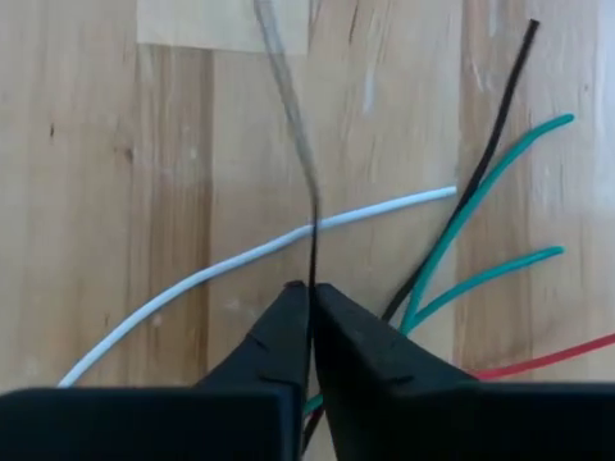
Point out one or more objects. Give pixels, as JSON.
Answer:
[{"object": "cables", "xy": [452, 232]}]

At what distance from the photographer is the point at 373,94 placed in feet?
0.339

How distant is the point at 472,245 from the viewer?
111 mm

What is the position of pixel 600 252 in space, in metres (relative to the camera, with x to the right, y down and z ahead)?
(0.081, 0.006, 0.121)

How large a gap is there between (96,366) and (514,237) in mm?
109

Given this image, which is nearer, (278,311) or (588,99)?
(278,311)

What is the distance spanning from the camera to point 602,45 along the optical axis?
11.8cm

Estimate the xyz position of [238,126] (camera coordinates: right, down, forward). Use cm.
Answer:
(-1.6, -2.4, 9.6)

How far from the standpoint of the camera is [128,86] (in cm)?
9.0

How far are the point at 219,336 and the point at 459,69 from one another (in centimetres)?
8.9

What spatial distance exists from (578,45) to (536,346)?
8.2 centimetres

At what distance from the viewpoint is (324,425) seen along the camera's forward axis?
103 millimetres

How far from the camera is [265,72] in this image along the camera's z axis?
0.097 metres

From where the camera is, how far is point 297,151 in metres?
0.099

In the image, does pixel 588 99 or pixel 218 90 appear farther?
pixel 588 99

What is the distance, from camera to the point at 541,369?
0.117 m

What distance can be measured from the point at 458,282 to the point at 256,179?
5.8 centimetres
